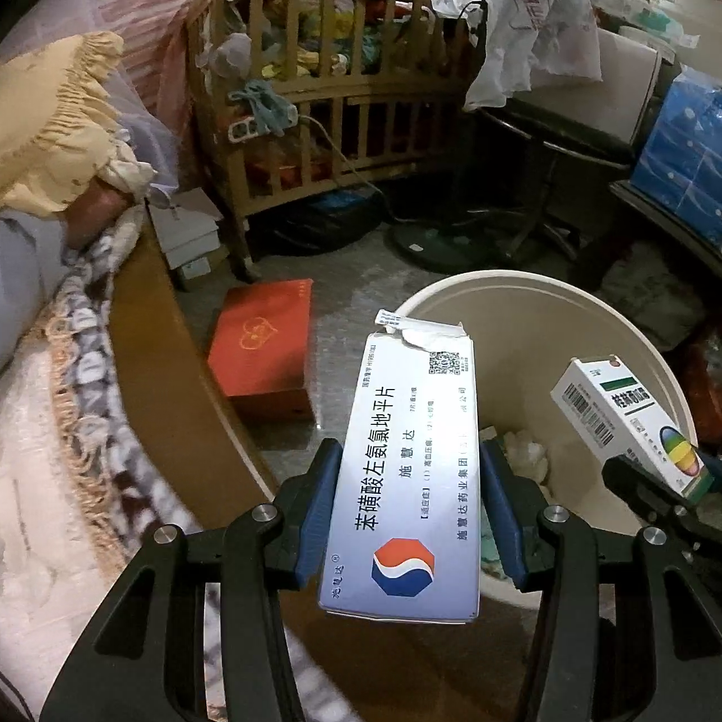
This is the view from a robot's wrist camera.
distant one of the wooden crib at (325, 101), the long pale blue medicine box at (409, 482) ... The wooden crib.
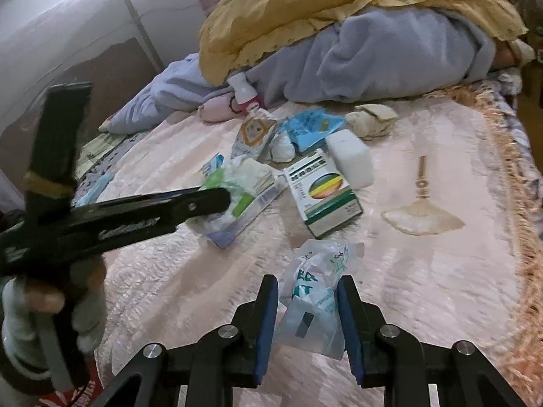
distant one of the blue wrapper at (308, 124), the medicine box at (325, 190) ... The blue wrapper.
